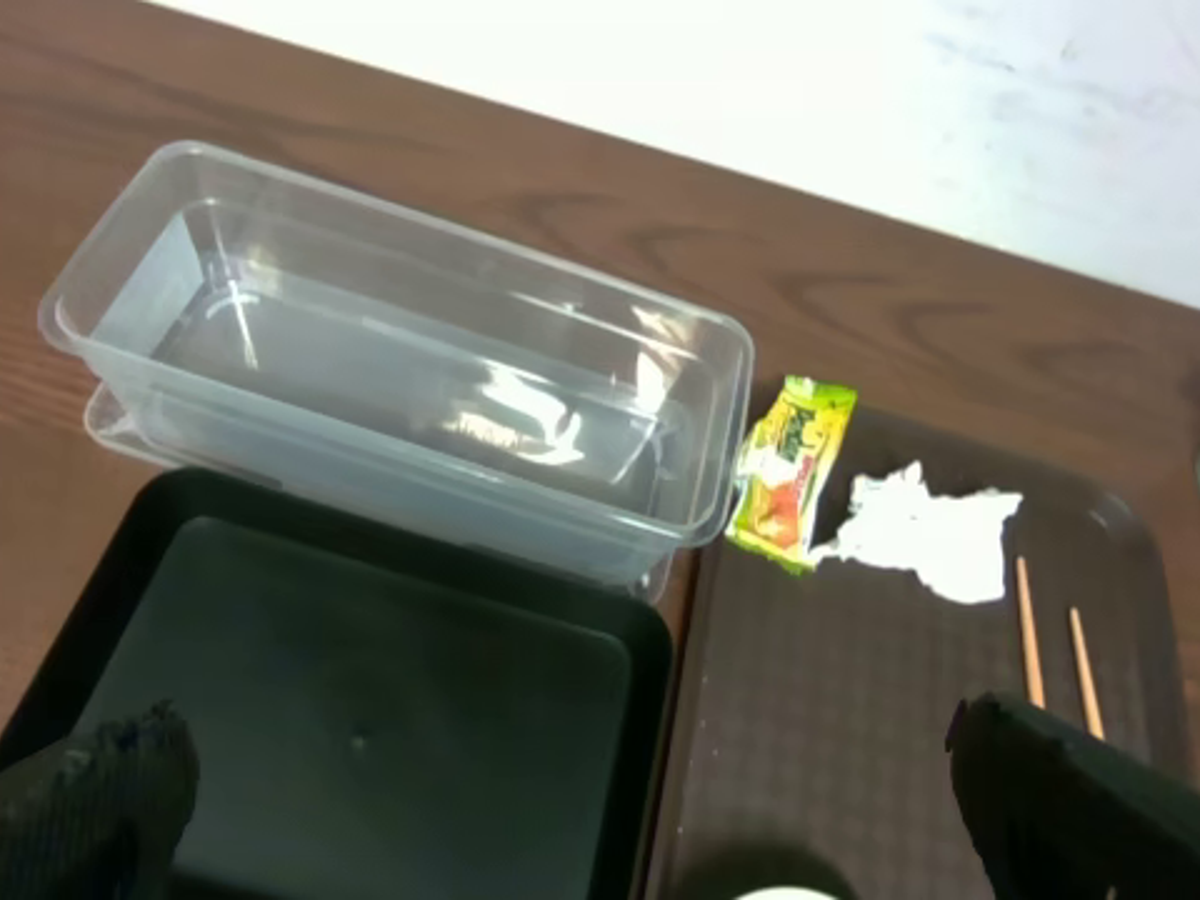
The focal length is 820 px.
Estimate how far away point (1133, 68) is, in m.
0.510
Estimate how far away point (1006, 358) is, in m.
0.594
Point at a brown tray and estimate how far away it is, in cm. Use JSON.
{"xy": [838, 661], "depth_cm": 45.4}
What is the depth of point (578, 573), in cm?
42.9
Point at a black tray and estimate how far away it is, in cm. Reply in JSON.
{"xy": [416, 688], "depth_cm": 40.1}
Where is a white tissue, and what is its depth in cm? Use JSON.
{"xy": [921, 533], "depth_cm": 48.0}
